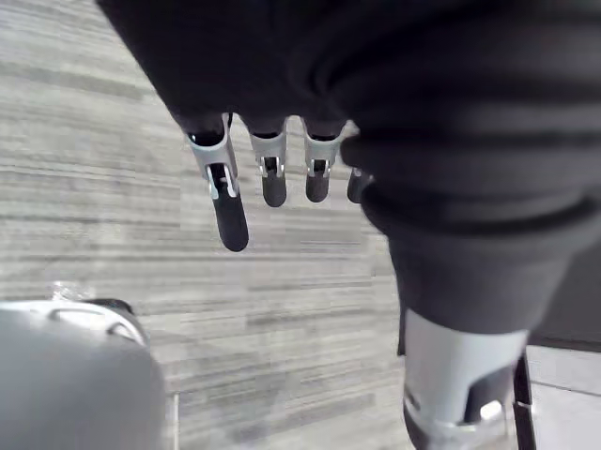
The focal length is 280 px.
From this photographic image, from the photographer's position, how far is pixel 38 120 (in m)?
0.47

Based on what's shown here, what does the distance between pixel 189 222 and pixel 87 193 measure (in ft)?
0.53

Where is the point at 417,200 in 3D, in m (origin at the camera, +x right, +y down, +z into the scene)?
(0.023, -0.008, 0.061)

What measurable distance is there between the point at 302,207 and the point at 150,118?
34.3 centimetres

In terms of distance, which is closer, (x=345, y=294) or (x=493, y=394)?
(x=493, y=394)

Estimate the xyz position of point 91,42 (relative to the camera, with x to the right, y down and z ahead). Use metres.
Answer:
(-0.402, -0.357, 0.525)

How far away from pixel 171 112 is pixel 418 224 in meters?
0.09

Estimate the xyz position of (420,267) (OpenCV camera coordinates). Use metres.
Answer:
(0.026, 0.008, 0.069)

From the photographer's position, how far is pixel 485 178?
5.1 centimetres

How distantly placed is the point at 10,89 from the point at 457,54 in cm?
69.1

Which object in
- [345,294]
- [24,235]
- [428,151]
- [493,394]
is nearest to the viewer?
[428,151]

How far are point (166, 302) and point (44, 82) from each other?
1.398 ft

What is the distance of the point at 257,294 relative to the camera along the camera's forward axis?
0.56 m

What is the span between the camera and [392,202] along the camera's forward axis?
67 mm

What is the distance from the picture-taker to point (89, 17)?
0.53 meters

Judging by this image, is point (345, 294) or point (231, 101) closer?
point (231, 101)

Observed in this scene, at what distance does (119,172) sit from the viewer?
1.646 feet

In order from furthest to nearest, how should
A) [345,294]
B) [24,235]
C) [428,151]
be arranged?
[345,294], [24,235], [428,151]

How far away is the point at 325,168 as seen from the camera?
17.5 cm

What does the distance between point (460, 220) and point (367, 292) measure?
649 millimetres

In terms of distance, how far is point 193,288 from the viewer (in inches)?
20.12

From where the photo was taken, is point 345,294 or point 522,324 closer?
point 522,324

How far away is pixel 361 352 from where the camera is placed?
64.7 centimetres
